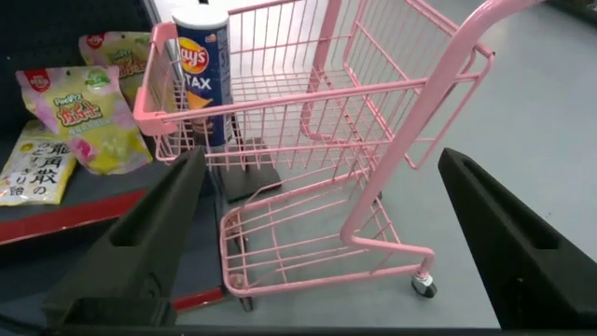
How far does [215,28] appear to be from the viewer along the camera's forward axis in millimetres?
375

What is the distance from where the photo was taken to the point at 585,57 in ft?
6.123

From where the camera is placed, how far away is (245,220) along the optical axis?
1036 mm

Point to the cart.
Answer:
(308, 98)

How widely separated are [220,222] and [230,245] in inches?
3.11

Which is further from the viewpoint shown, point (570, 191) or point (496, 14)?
point (570, 191)

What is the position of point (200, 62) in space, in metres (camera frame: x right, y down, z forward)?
(-0.124, -0.140, 0.401)

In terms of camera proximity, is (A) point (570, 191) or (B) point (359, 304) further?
(A) point (570, 191)

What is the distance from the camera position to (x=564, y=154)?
4.501 feet

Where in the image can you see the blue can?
(202, 79)

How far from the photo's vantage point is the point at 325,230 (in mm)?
1086

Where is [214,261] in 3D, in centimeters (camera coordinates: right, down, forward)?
(-23.2, 26.7, 87.6)

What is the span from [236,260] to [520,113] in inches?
62.10

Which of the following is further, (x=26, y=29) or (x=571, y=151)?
(x=571, y=151)

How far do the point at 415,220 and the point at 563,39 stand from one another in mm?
1917

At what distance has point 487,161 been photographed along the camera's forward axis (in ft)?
4.475

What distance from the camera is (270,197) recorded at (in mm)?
1126

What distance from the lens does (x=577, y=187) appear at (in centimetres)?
126.5

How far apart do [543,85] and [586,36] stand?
758mm
